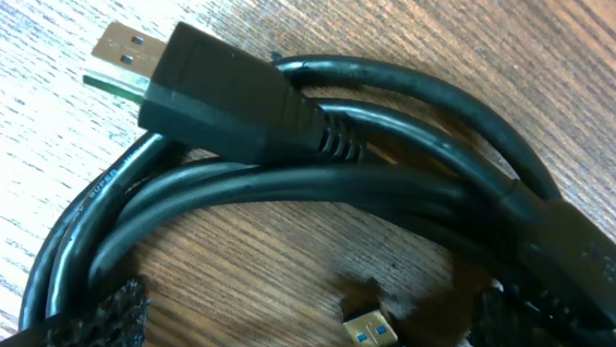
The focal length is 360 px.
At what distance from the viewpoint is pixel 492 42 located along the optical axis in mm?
82

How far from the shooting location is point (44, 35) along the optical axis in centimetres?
7.9

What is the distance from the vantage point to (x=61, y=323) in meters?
0.068

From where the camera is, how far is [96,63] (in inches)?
2.45

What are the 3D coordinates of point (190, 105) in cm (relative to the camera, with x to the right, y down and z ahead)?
(-2.1, -1.2, 6.3)

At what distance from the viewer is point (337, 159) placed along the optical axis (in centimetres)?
7.6

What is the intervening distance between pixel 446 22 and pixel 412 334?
0.086m

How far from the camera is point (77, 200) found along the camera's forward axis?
3.35 inches

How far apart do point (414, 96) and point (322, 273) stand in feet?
0.172

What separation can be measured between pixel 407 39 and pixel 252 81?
0.127 feet

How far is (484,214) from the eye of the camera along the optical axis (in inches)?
3.08

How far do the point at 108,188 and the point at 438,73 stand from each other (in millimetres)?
81

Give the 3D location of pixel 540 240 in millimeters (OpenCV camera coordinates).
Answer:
(47, 14, 70)

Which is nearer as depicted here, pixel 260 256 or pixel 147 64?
pixel 147 64

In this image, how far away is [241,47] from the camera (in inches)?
3.17

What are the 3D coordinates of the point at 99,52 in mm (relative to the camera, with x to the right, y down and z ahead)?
(-37, -21, 62)

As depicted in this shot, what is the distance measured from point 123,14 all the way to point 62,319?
65 millimetres

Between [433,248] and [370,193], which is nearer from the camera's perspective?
[370,193]

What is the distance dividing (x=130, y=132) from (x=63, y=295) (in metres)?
0.041

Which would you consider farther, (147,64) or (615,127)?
(615,127)

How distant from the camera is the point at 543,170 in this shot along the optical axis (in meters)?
0.082
